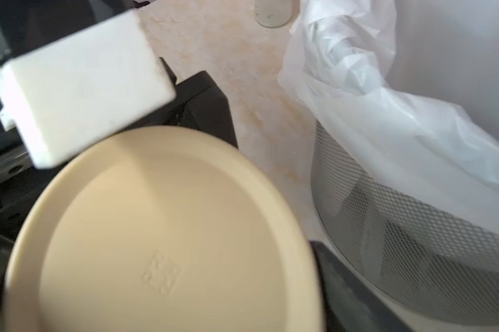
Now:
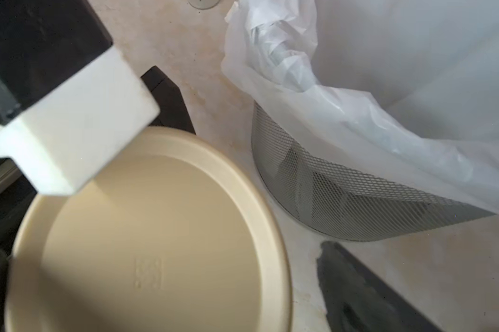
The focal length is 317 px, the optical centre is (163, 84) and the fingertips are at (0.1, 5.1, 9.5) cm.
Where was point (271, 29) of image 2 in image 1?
[333, 24]
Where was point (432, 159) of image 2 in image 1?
out of view
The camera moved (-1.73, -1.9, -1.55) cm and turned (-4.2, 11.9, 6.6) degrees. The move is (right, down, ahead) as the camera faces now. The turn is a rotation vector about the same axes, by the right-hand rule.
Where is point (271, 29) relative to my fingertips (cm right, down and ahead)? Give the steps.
Match in image 1: (333, 24)
Lens distortion: small
Corrected for the turn = (333, 24) rotated by (4.2, -11.9, -6.6) degrees = (249, -9)
Disparity in y = -9 - 29 = -38 px
Pixels from centre = -9 - 84 = -93 px
Depth = (focal length × move down - pixels from centre × move ahead) / disparity = (317 × (-1.9) - (-93) × (-1.55)) / (-38) = (-602.3 - 144.15) / (-38) = -746.45 / (-38) = 19.6 cm
Right of the camera ≈ 6.7 cm
Down from the camera ≈ -3.2 cm
Offset = (right, down, depth) - fingertips = (6.7, -3.2, 19.6) - (0.1, 5.1, 9.5) = (6.6, -8.3, 10.1) cm
Between the fingers? no
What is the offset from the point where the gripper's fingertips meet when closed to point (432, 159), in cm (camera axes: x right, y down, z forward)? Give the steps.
Match in image 1: out of view, so can't triangulate
Estimated depth ≈ 14.4 cm
Right of the camera ≈ 12.2 cm
Down from the camera ≈ 3.2 cm
Offset = (right, down, depth) - fingertips = (12.2, 3.2, 14.4) - (0.1, 5.1, 9.5) = (12.1, -1.9, 4.9) cm
Between the fingers? no
